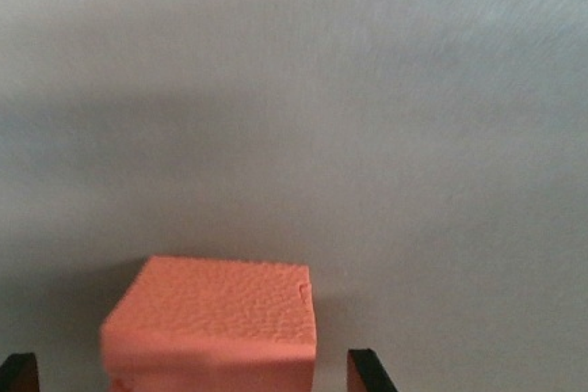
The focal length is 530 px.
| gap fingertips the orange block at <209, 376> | 2.4 cm |
